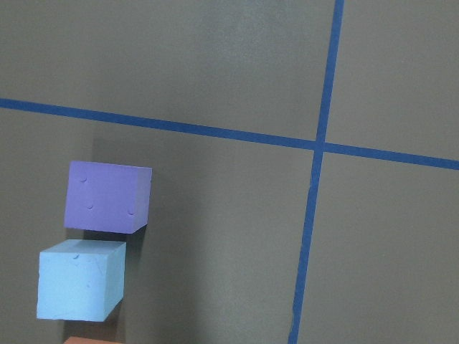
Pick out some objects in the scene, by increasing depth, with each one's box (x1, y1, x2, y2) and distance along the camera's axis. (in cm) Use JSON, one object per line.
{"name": "light blue cube", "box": [37, 239, 126, 322], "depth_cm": 29.3}
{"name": "purple cube", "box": [65, 161, 152, 234], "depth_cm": 29.3}

